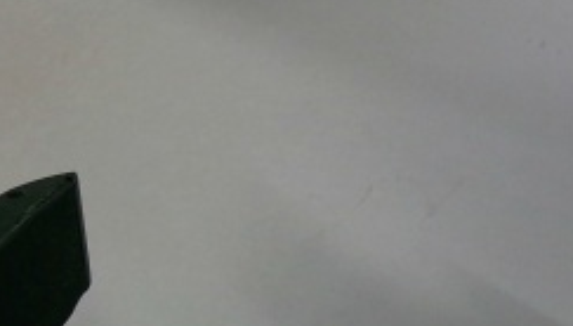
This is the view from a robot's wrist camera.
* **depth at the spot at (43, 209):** 0.08m.
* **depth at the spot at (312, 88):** 0.18m.
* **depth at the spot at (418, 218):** 0.14m.
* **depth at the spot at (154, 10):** 0.23m.
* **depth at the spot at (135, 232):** 0.16m.
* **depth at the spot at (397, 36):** 0.19m.
